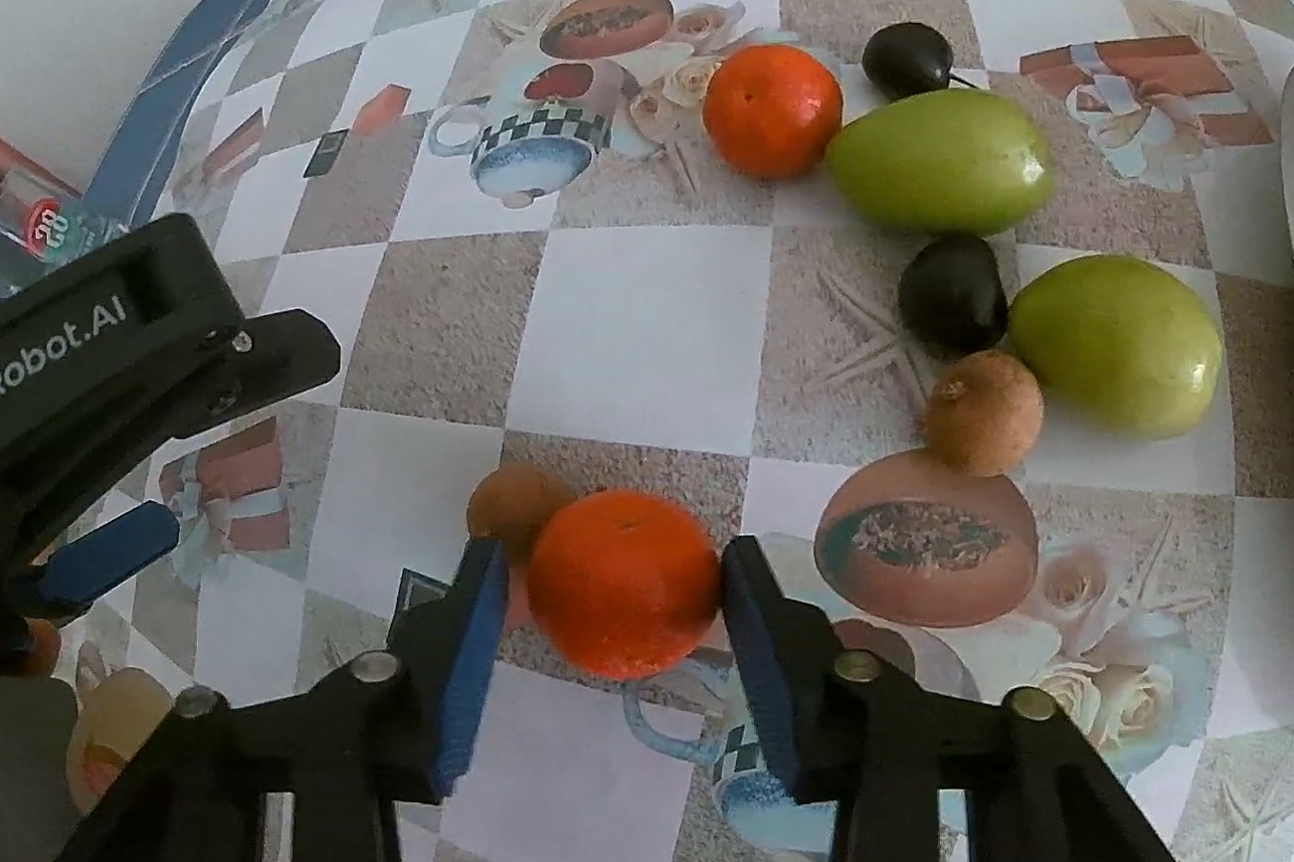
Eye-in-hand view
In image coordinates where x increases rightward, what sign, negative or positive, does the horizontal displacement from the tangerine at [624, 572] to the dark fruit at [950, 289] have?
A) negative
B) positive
B
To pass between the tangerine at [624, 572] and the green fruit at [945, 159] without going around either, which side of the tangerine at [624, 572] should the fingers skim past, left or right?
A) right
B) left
A
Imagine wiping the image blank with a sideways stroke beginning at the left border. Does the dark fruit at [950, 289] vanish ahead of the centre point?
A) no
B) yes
A
